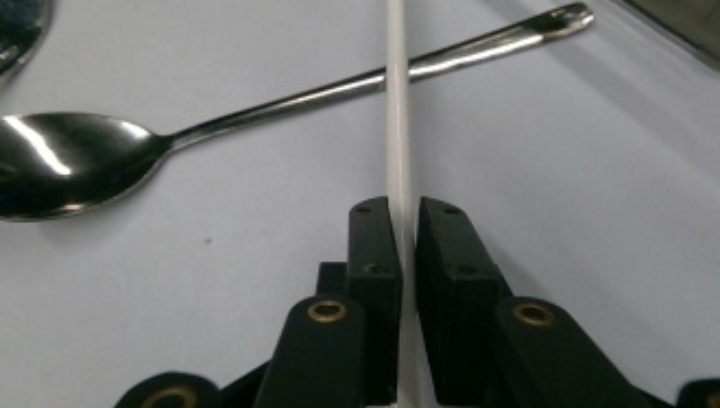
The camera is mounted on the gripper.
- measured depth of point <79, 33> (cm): 15.4
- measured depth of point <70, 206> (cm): 12.0
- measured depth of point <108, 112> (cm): 14.1
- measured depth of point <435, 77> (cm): 13.9
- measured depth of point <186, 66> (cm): 14.6
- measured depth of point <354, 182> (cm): 12.7
